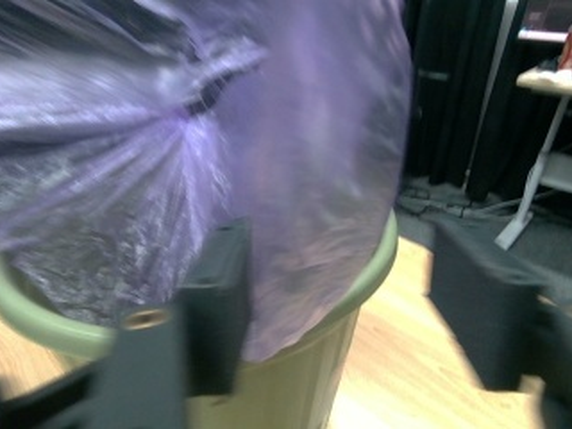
Q: How far off is the point at column 315, row 369 from whoever took this picture in centimeters? Answer in a sentence.
A: The estimated depth of the point at column 315, row 369 from the camera is 19.5 centimetres.
Q: How do the point at column 297, row 363 and the point at column 562, row 131 compare, which is closer to the camera? Answer in a sentence.
A: Of the point at column 297, row 363 and the point at column 562, row 131, the lower depth value goes to the point at column 297, row 363.
Q: Estimate the true distance between the point at column 562, row 131 and the point at column 555, row 374. Give it in centimeters. Answer in a sentence.
A: The distance from the point at column 562, row 131 to the point at column 555, row 374 is 207.1 centimetres.
Q: What depth would a depth sensor at the camera report for the point at column 555, row 374 in centimeters? Answer in a sentence.
A: From where the picture was taken, the point at column 555, row 374 is about 6.0 centimetres away.
Q: Does the camera see the point at column 451, row 279 from a shorter distance than the point at column 562, row 67?
A: Yes.
Q: Let me know the depth of the point at column 549, row 45. Give it in centimeters. Answer in a sentence.
A: The depth of the point at column 549, row 45 is 154.2 centimetres.
Q: Please compute the straight-line distance between the point at column 549, row 45 and the point at column 315, row 369. Give it in centimeters. Answer in a sentence.
A: The distance separating the point at column 549, row 45 and the point at column 315, row 369 is roughly 189.8 centimetres.
